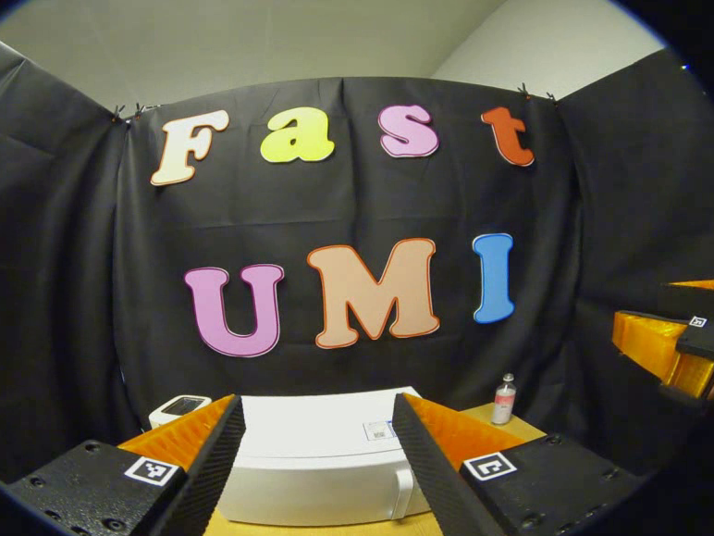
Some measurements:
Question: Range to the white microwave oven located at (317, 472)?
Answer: Around 32.4 cm.

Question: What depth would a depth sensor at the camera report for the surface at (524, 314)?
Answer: Estimated at 82.4 cm.

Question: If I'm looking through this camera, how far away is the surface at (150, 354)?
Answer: Maybe 72.6 cm.

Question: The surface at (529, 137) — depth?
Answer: The camera is 85.7 cm from the surface at (529, 137).

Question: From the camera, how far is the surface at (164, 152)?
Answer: It's roughly 77.1 cm from the lens.

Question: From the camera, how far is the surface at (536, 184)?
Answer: The surface at (536, 184) sits about 85.4 cm away.

